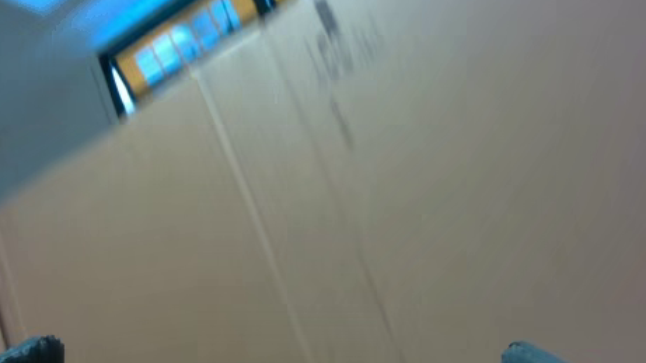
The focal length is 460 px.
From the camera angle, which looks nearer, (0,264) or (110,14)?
(0,264)

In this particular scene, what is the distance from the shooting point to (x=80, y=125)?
274.6cm

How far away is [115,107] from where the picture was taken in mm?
2755

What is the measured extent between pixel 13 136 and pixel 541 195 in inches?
129.74

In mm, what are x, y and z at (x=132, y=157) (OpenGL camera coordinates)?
(-357, 45, -824)

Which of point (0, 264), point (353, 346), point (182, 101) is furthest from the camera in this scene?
point (0, 264)

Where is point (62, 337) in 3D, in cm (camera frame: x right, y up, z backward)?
(-54.1, -32.3, -88.6)

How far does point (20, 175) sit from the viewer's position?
285.6 cm

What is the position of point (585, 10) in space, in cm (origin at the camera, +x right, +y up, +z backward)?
(31.5, 20.6, -58.2)

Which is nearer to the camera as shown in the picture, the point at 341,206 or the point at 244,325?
the point at 341,206

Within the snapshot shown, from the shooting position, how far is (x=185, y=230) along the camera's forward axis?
30.61 inches

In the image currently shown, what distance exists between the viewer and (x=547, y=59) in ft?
1.951

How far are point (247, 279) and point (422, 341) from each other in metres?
0.286

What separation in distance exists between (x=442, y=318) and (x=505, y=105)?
29.4 cm

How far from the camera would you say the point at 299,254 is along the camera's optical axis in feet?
2.307

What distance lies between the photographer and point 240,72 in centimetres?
74.7

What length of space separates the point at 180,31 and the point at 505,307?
2.685 m

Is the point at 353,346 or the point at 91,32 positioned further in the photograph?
the point at 91,32

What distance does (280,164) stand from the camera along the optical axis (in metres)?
0.717

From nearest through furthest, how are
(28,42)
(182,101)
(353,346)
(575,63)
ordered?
(575,63) < (353,346) < (182,101) < (28,42)

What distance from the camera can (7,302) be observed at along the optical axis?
950 millimetres

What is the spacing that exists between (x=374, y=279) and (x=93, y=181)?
582mm

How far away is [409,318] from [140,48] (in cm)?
274.6
